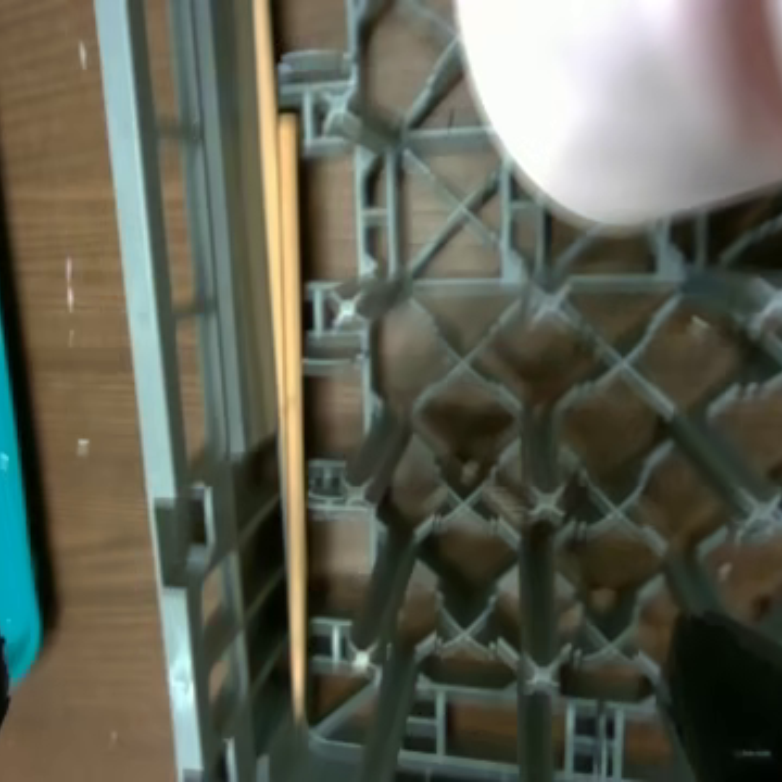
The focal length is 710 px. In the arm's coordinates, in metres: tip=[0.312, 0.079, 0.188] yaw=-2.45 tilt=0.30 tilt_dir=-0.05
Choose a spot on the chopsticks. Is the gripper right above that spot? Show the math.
Chopsticks: pixel (285, 392)
Spot straight below the gripper: (445, 371)
Offset right in the picture: about -0.058 m
Offset up in the picture: about -0.008 m
Picture right, in the arm's axes = (cos(yaw), sin(yaw)) = (cos(-2.45), sin(-2.45)) = (-0.770, -0.638)
Picture up, in the arm's axes = (-sin(yaw), cos(yaw)) = (0.638, -0.770)
Move = offset right * picture right + offset up * picture up = -0.058 * (-0.770, -0.638) + (-0.008) * (0.638, -0.770) = (0.040, 0.043) m
Goal = tip + move = (0.312, 0.079) + (0.040, 0.043) = (0.352, 0.122) m
Length of the move = sqrt(0.040^2 + 0.043^2) = 0.059 m
Lined up (within 0.02 m)? 0.059 >= 0.02, so no
